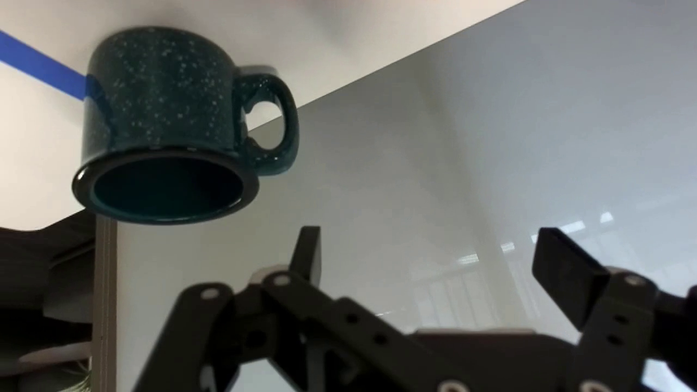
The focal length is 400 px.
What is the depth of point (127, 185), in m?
0.258
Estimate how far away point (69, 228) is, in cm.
191.1
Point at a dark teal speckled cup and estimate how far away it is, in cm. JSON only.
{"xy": [163, 93], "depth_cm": 21.6}
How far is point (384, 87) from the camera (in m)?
1.034
